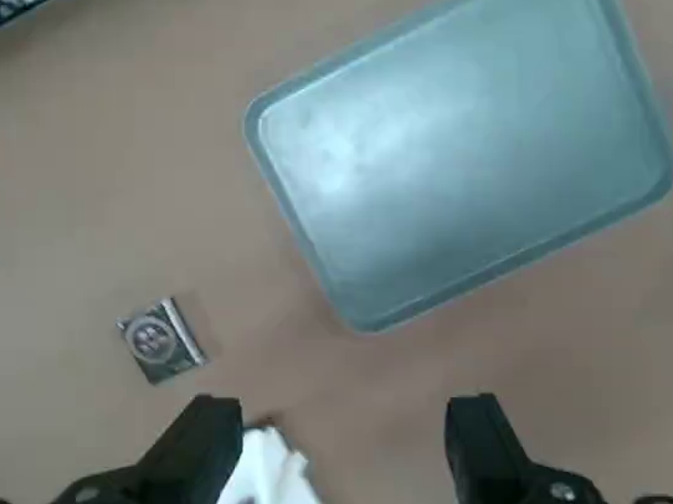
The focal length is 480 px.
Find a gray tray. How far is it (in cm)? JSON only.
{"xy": [491, 130], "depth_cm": 44.9}
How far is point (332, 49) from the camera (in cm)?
44.1
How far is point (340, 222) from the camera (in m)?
0.467
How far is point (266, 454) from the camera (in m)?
0.453
